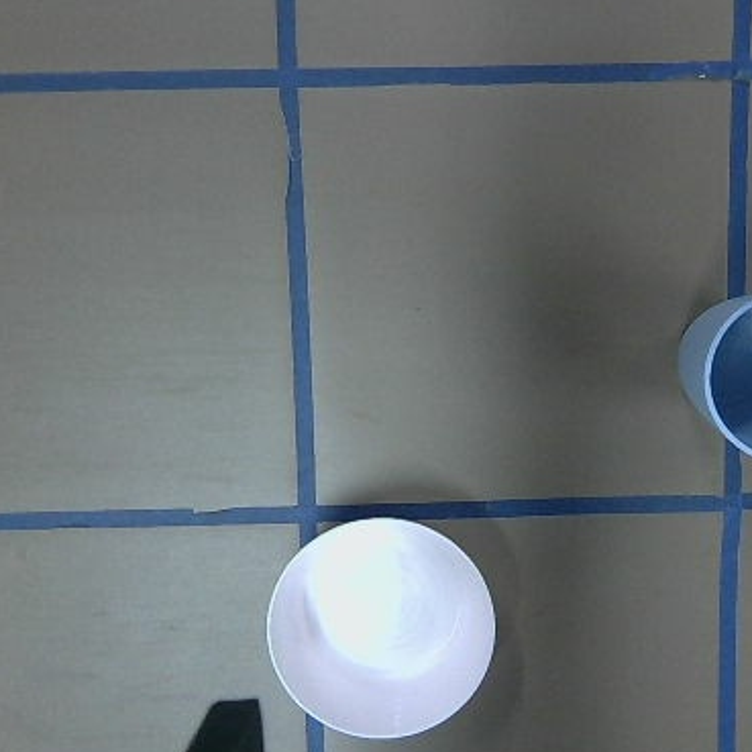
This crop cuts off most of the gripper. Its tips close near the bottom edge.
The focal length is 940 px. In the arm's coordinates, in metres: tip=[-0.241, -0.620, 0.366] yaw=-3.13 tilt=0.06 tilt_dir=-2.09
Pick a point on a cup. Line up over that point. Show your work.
Cup: pixel (726, 382)
Going straight down, the gripper lands at: (481, 436)
Error right in the picture ~ 0.121 m
Error up in the picture ~ 0.033 m
Picture right, in the arm's axes = (cos(yaw), sin(yaw)) = (cos(-3.13), sin(-3.13)) = (-1.000, -0.012)
Picture up, in the arm's axes = (-sin(yaw), cos(yaw)) = (0.012, -1.000)
Move = error right * picture right + error up * picture up = 0.121 * (-1.000, -0.012) + 0.033 * (0.012, -1.000) = (-0.121, -0.034) m
Goal = tip + move = (-0.241, -0.620) + (-0.121, -0.034) = (-0.362, -0.654) m
Length of the move = sqrt((-0.121)**2 + (-0.034)**2) = 0.126 m
Lined up to begin with (within 0.02 m)? 0.126 >= 0.02, so no
